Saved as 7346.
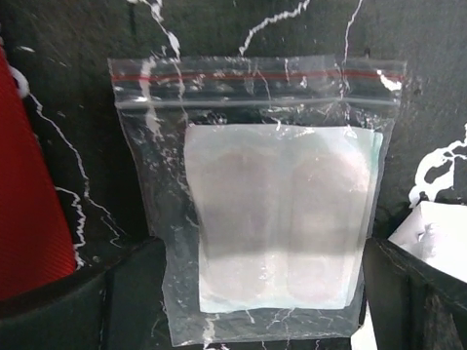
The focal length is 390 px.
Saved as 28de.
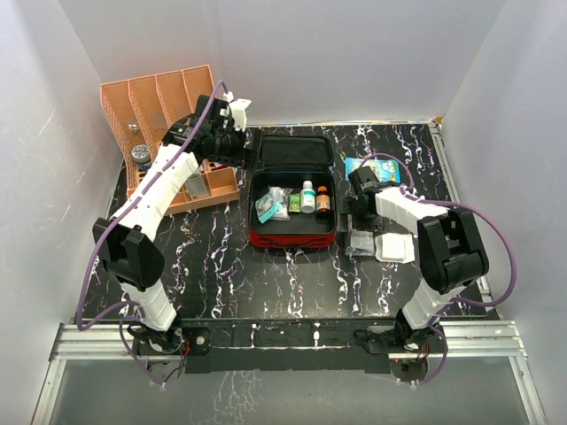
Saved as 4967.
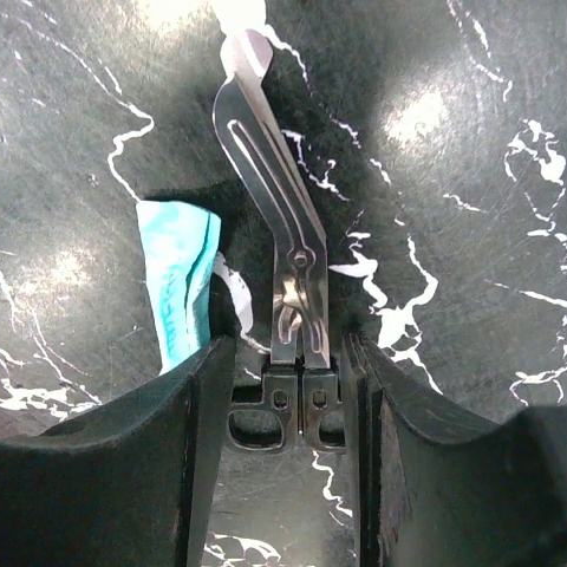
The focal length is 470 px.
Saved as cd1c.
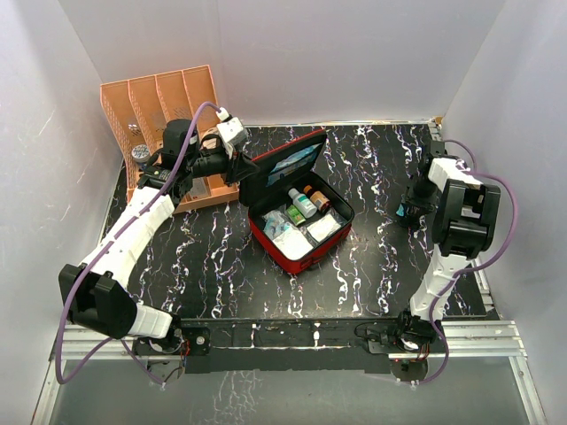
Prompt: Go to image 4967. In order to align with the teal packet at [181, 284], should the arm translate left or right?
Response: Going by the photo, left.

